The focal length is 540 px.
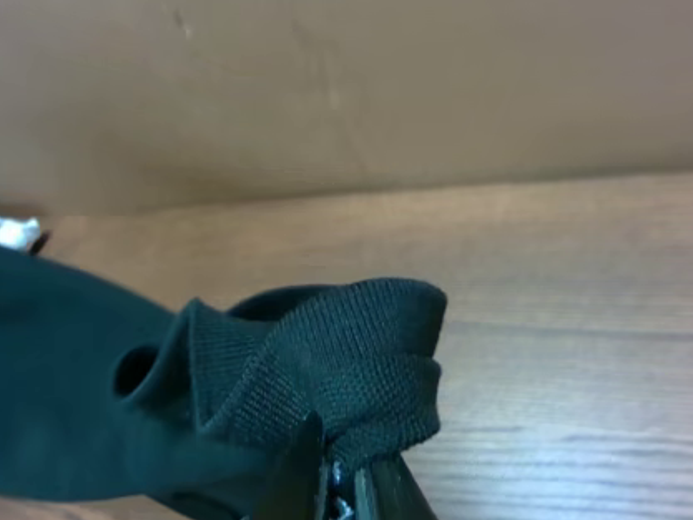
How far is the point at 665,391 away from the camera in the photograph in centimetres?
41.7

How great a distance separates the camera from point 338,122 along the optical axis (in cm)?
55.3

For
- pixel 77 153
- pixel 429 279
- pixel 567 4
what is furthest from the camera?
pixel 77 153

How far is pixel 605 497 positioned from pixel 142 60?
0.549 metres

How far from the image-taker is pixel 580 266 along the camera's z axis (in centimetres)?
49.5

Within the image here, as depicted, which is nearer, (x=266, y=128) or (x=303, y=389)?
(x=303, y=389)

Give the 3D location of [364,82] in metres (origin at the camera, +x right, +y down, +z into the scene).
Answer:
(0.017, -0.167, 0.502)

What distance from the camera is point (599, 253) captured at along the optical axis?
49.6cm

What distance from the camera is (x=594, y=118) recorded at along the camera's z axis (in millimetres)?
494

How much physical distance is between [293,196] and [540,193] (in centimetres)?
29.0

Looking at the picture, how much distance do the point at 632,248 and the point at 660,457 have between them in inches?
7.23

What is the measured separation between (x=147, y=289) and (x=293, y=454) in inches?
24.86

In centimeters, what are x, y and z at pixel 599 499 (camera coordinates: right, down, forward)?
(18.2, 17.3, 39.2)

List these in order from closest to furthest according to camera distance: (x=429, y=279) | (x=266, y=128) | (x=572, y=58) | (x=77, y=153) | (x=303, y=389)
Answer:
(x=303, y=389)
(x=572, y=58)
(x=429, y=279)
(x=266, y=128)
(x=77, y=153)

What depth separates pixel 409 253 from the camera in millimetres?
565

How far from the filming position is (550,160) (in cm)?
54.7

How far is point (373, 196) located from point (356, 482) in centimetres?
56.7

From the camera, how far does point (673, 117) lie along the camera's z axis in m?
0.474

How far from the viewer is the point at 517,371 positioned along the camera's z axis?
46.2 cm

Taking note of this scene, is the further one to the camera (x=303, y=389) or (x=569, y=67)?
(x=569, y=67)

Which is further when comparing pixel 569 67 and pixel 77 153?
pixel 77 153

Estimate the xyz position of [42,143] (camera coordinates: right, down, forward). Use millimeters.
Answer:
(-385, -147, 670)
